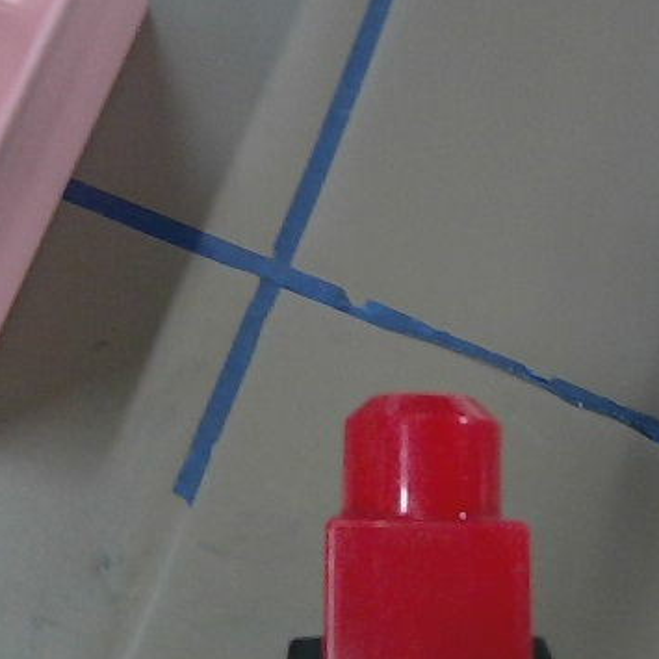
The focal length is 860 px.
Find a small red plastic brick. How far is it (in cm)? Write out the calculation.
Pixel: (426, 561)
Opposite edges: (327, 587), (529, 587)
Apparent span = 529 − 327 = 202 px
True span ≈ 3.1 cm
Distance from the camera = focal length × true span / apparent span = 860 × 3.1 / 202 = 13.2 cm
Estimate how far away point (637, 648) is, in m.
0.377
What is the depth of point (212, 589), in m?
0.360
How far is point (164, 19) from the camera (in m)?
0.378
